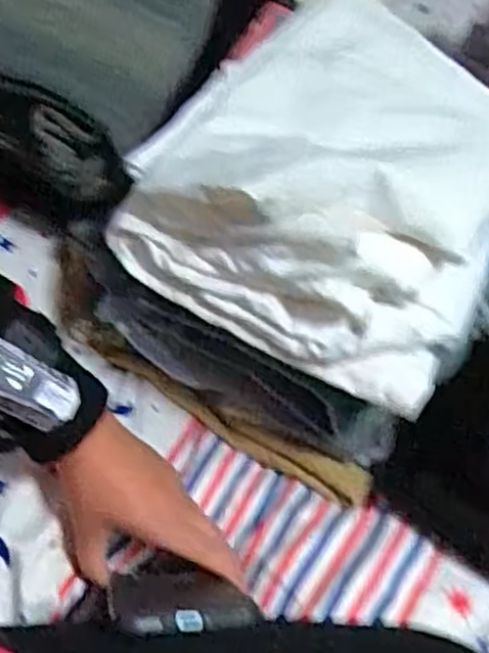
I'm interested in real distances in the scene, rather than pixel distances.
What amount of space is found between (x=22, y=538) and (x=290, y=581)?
0.614 feet

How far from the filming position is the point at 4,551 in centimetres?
50.5

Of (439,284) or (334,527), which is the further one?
(334,527)

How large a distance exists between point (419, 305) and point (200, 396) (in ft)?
0.677

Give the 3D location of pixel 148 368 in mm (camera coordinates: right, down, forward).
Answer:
(-80, 35, 625)

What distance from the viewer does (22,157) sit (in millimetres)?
575

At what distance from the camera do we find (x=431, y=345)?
50.6 cm

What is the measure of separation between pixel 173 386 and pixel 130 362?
4.1cm

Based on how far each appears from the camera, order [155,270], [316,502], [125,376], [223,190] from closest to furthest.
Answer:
[223,190] < [155,270] < [316,502] < [125,376]

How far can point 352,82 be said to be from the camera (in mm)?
554

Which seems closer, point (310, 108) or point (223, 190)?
point (223, 190)

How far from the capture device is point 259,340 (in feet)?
1.653

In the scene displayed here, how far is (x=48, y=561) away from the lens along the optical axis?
1.682ft

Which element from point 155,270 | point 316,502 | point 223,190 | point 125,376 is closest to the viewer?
point 223,190

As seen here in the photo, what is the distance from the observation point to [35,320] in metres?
0.472

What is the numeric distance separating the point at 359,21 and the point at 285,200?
24.3 centimetres

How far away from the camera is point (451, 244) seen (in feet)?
1.574

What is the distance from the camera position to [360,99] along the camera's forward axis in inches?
21.52

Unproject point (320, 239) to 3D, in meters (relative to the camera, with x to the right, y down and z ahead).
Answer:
(0.044, -0.051, 0.456)

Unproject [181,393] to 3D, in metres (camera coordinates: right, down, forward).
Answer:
(-0.052, 0.055, 0.622)

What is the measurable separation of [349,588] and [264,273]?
0.728 feet

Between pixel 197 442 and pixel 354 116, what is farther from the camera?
pixel 197 442

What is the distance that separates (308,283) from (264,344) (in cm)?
5.2
